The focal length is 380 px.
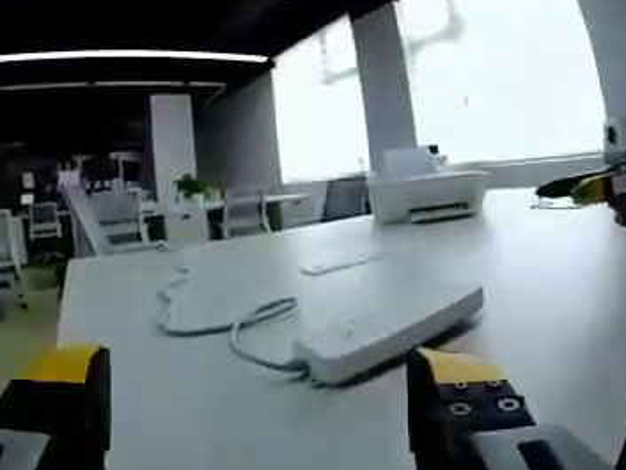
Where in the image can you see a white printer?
(426, 192)

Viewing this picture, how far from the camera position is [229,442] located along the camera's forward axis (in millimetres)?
232

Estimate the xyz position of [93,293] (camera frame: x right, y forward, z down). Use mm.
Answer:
(-406, 611, 123)

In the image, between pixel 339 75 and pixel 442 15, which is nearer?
pixel 442 15

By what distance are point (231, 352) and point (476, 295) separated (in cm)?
27.8

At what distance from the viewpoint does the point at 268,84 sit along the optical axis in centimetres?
504.2

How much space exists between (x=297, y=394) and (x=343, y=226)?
3.614ft

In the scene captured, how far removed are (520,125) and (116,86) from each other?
17.906 ft

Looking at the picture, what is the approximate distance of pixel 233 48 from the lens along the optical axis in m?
4.26

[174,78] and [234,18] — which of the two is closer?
[234,18]

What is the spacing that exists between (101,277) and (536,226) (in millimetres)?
1102

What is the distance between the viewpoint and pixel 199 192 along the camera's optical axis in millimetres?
3743

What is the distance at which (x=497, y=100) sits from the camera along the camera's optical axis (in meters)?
2.54

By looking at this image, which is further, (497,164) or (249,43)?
(249,43)

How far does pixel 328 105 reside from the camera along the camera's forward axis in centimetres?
414.1

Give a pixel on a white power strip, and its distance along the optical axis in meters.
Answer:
(391, 332), 0.333 meters

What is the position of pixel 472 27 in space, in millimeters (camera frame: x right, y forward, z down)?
(1380, 2508, -1603)

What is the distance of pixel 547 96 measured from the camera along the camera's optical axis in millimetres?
2194

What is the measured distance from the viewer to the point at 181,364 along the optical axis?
1.163ft
